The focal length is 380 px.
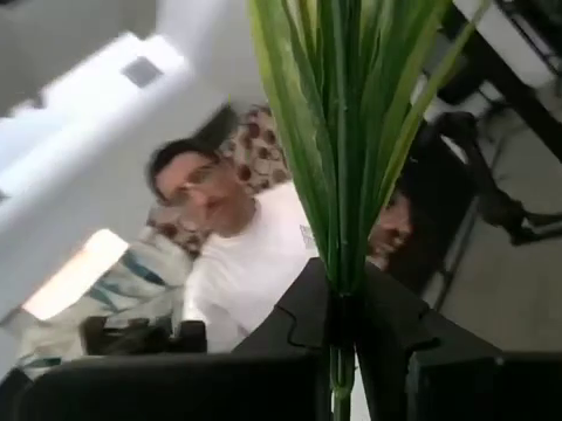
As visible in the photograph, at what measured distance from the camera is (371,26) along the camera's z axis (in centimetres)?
8.8

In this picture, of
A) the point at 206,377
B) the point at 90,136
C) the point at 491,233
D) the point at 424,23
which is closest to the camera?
the point at 206,377

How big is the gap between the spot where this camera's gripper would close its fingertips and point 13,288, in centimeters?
291.0

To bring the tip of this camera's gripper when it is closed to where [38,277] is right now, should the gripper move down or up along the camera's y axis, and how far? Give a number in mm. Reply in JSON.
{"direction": "down", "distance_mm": 405}

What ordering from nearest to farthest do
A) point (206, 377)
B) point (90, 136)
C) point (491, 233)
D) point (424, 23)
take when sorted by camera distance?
point (206, 377), point (424, 23), point (491, 233), point (90, 136)

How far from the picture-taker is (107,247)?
266.4cm

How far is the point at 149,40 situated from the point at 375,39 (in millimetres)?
3528

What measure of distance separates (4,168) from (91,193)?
0.52m

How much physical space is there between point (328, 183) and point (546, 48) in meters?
3.71

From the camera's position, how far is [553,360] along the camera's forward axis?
1.31 inches

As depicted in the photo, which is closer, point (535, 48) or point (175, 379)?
point (175, 379)

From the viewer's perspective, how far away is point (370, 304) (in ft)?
0.25

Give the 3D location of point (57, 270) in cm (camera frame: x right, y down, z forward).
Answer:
(-142.1, 38.7, 255.3)

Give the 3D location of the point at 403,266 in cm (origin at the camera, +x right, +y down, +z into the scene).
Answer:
(80.0, 36.3, 241.9)

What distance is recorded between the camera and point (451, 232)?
2595 mm

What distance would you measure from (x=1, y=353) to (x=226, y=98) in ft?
7.61

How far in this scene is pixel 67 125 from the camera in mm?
2795

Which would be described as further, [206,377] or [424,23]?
[424,23]

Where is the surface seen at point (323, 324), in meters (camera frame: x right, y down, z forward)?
(0.008, 0.020, 0.067)

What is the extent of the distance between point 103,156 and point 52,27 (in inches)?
34.36

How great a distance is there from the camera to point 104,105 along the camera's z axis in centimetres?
291.5

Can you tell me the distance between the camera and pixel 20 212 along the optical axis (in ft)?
8.45

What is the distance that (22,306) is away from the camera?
2.44 meters

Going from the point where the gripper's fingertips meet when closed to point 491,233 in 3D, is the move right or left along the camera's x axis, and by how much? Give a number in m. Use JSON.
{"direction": "right", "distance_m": 1.338}

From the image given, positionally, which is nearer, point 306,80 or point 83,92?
point 306,80

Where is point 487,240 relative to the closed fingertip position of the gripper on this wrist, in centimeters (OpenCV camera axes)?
(130.2, 17.3, 221.2)

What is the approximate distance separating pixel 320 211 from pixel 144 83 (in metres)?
3.30
